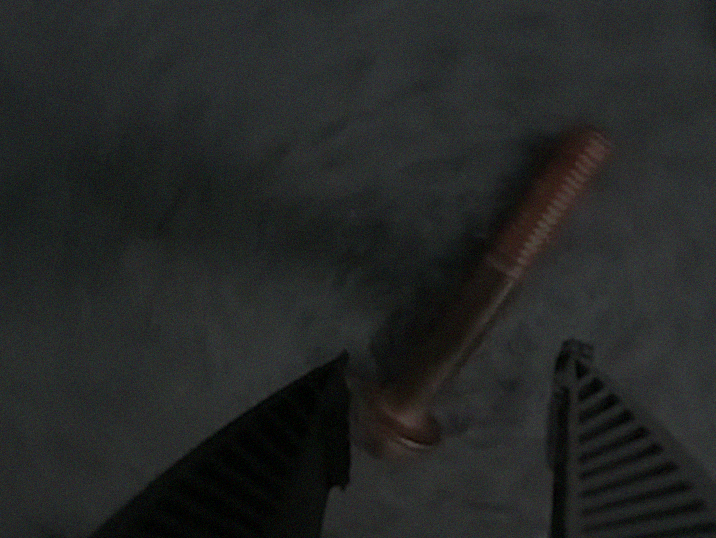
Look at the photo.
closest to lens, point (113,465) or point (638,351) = point (638,351)
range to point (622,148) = 0.150 m
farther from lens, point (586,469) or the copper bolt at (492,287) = the copper bolt at (492,287)
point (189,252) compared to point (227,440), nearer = point (227,440)
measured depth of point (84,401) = 0.184 m
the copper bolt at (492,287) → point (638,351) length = 0.033 m
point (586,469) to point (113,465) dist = 0.125 m
